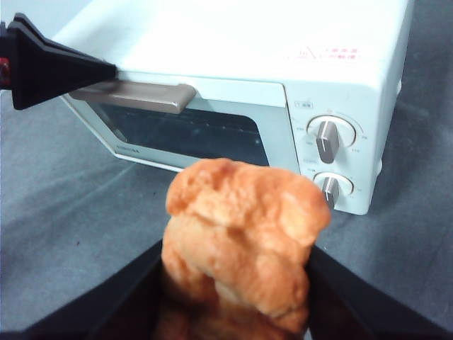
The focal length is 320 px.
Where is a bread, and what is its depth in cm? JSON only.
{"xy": [245, 223], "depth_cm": 9.4}
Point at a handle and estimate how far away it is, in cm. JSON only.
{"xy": [154, 97], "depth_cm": 26.9}
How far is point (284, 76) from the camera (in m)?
0.221
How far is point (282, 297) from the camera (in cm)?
8.5
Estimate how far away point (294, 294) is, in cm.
8.8
